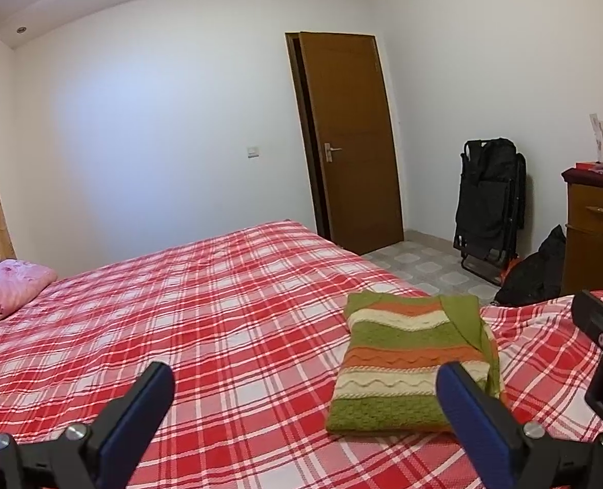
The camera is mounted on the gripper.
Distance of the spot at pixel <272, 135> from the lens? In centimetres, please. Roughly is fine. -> 243cm.
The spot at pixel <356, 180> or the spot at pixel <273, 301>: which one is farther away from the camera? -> The spot at pixel <356, 180>.
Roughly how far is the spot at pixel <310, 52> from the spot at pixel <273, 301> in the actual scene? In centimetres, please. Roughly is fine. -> 236cm.
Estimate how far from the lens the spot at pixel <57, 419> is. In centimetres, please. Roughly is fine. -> 35cm.
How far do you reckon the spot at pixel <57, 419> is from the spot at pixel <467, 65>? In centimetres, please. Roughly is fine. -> 263cm.
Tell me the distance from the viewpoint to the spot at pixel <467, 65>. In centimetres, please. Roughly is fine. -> 174cm.
